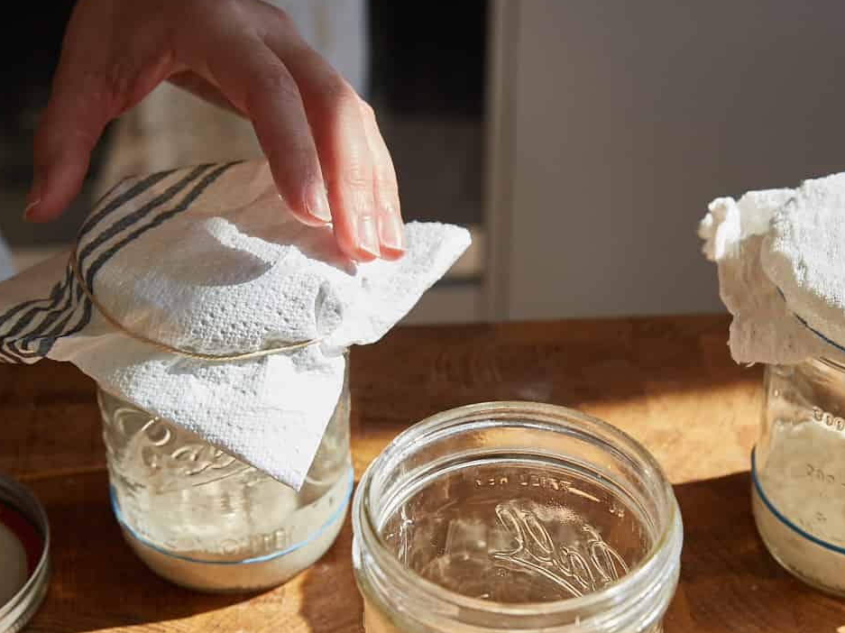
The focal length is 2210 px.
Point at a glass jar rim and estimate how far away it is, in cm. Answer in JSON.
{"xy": [541, 612], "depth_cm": 56.4}
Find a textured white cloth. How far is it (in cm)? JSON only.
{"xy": [210, 306], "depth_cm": 62.7}
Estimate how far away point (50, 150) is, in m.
0.71
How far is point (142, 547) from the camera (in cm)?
69.9
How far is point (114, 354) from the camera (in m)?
0.63
